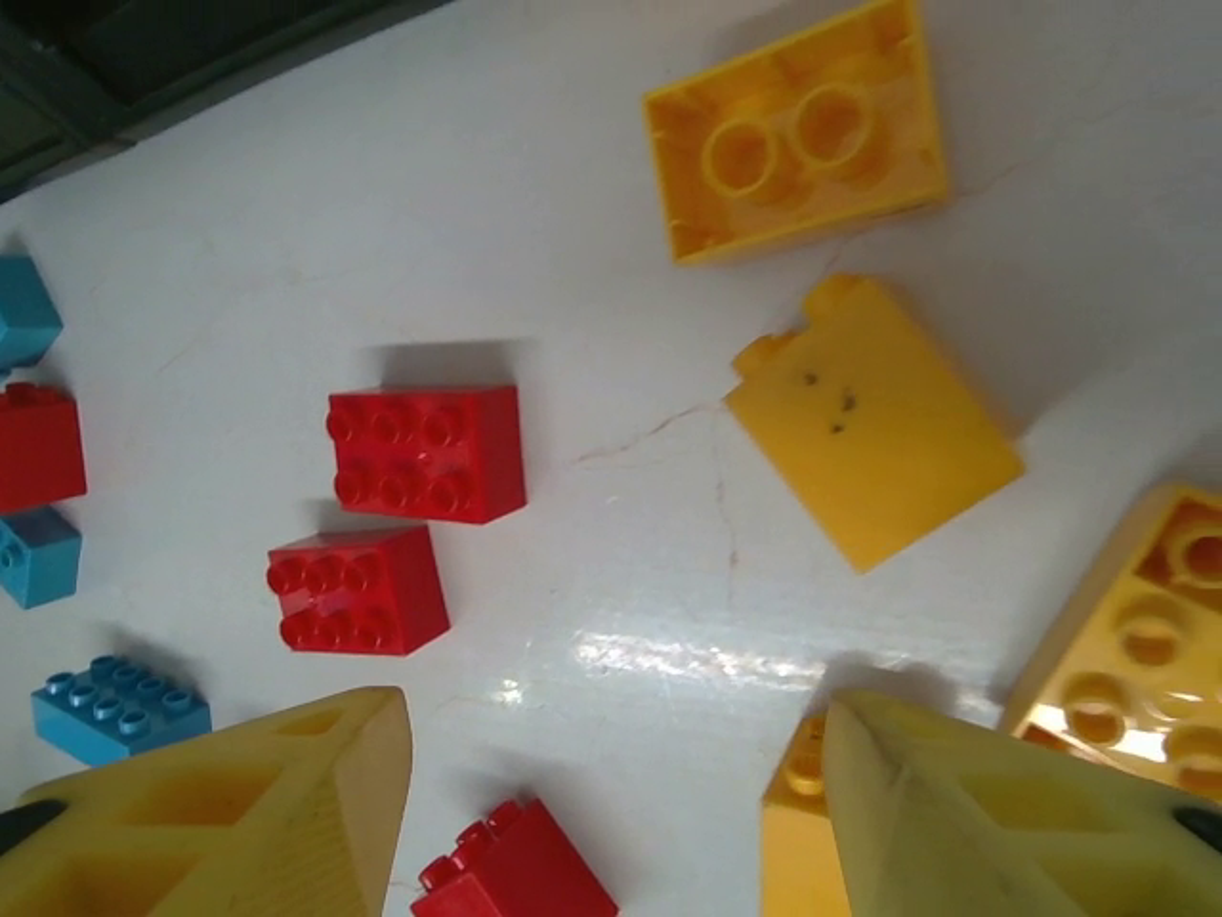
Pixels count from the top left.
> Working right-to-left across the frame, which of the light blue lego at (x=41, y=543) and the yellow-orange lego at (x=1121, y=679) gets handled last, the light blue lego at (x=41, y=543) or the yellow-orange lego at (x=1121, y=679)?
the light blue lego
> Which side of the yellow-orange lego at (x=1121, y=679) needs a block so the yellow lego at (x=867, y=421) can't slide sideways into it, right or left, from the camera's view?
left
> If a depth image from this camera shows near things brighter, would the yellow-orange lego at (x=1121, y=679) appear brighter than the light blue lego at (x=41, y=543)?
yes
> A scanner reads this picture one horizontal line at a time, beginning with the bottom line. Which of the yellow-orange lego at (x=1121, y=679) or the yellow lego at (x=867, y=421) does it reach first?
the yellow-orange lego
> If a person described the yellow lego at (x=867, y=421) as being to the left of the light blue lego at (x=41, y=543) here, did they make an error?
yes
